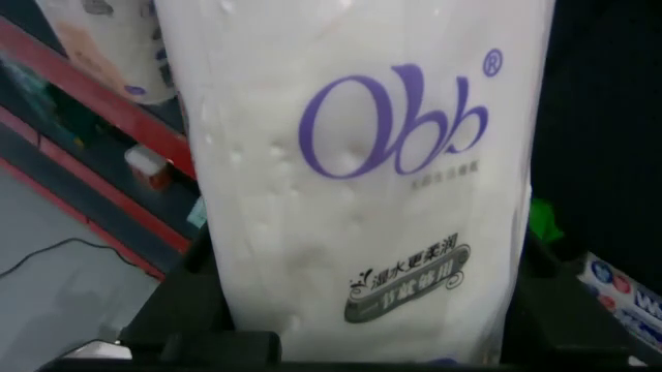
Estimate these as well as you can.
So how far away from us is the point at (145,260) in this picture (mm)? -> 1088
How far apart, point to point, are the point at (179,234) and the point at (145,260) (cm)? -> 44.2
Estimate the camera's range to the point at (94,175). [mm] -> 804
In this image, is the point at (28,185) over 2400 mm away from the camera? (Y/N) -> N
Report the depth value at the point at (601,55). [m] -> 0.376
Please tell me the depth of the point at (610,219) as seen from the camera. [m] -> 0.451
